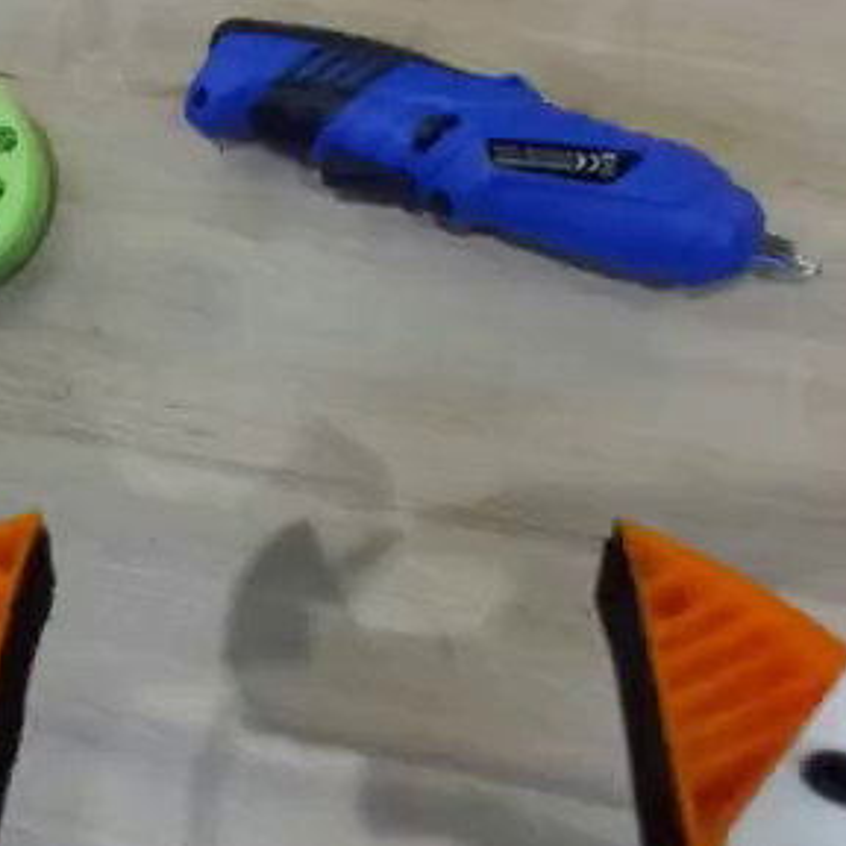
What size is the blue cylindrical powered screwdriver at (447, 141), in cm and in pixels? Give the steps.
Real span ≈ 22.0 cm
Opposite edges: (201, 70), (787, 240)
Apparent span = √((787 − 201)² + (240 − 70)²) = 610 px
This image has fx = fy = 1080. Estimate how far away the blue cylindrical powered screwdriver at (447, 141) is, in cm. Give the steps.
Distance from the camera = focal length × real span / apparent span = 1080 × 22.0 / 610 = 39.0 cm
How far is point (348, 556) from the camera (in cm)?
39.9
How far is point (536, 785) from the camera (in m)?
0.389
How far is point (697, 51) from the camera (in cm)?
39.7
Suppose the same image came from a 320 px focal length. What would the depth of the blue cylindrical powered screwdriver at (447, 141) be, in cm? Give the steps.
Distance from the camera = focal length × real span / apparent span = 320 × 22.0 / 610 = 11.5 cm
